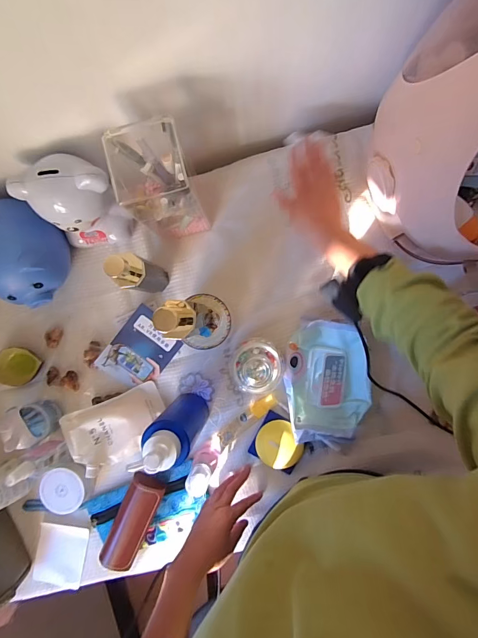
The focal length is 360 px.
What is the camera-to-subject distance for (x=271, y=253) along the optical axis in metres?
0.611

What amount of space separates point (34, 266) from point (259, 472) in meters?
0.491

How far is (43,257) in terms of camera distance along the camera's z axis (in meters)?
0.535

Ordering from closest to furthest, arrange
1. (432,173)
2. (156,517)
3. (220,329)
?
1. (432,173)
2. (220,329)
3. (156,517)

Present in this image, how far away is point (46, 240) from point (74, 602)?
1036 millimetres

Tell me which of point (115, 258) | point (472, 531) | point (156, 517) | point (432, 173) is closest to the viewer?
point (472, 531)

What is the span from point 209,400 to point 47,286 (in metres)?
0.317

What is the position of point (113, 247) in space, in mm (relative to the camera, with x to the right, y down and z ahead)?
(-218, -123, 624)

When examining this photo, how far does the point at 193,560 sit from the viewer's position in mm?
506

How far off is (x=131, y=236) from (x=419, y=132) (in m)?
0.444

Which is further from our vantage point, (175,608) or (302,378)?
(302,378)

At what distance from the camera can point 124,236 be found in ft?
1.985

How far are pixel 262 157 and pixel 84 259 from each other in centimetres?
35.1

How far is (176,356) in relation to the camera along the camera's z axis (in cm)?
62.2

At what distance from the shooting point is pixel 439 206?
38.6cm

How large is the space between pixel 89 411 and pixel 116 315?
0.166m

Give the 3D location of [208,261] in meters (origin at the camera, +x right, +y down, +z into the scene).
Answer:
(-0.053, -0.098, 0.623)

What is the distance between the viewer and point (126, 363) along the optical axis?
615 millimetres

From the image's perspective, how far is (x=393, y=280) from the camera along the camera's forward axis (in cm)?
43.1

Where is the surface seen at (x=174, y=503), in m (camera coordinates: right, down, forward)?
(-0.110, 0.314, 0.614)

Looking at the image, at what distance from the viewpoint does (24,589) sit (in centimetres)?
61.6

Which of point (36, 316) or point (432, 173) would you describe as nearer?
point (432, 173)
